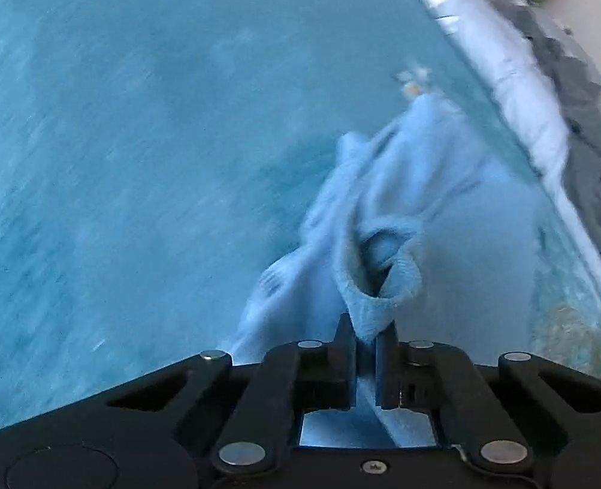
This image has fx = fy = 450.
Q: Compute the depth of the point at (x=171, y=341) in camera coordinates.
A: 171 mm.
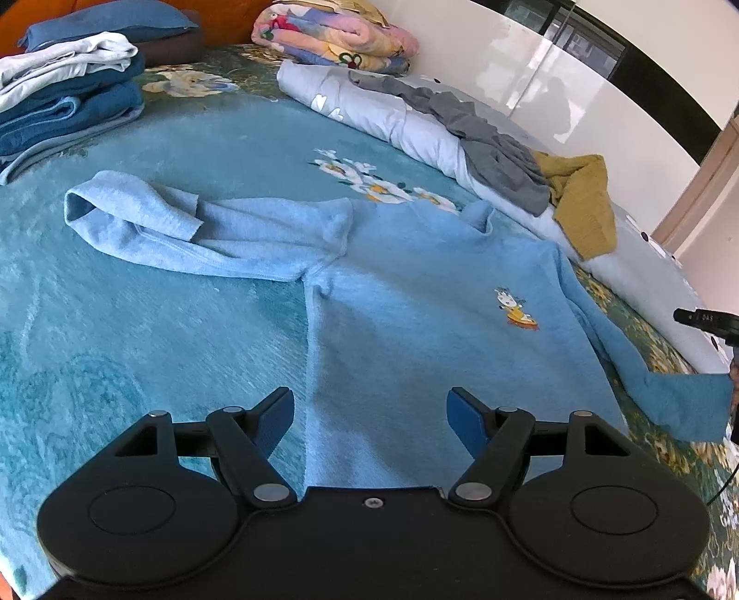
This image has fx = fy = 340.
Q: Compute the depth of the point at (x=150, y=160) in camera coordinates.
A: 288 mm.
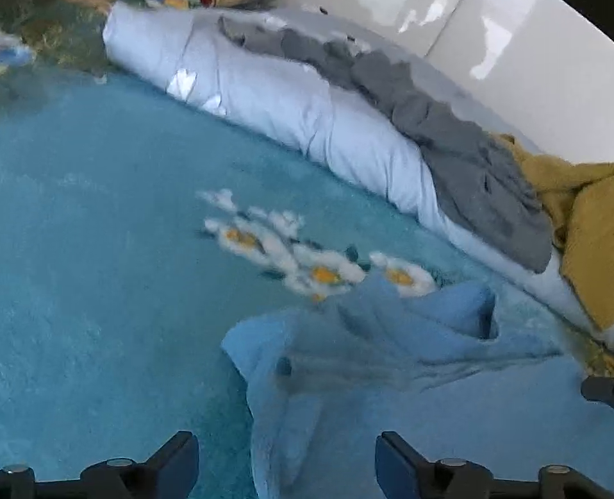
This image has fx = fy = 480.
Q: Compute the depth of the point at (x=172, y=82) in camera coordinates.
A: 452 mm.
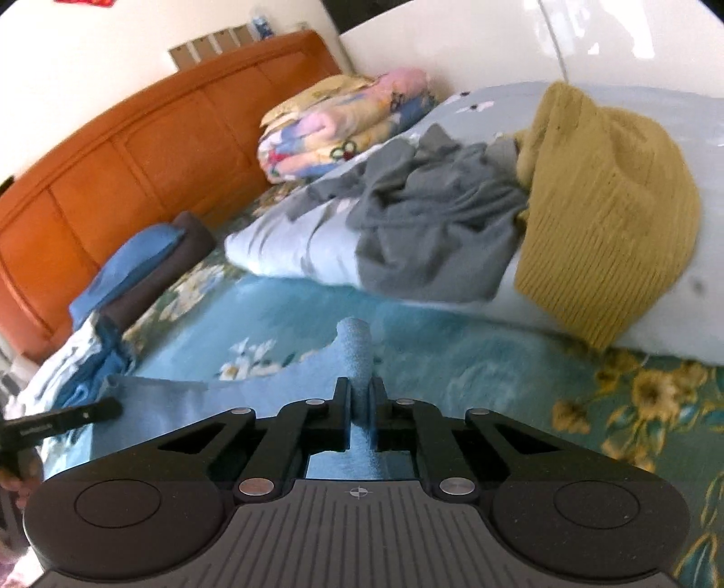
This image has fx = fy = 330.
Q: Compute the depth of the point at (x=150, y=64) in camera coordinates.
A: 884 mm.
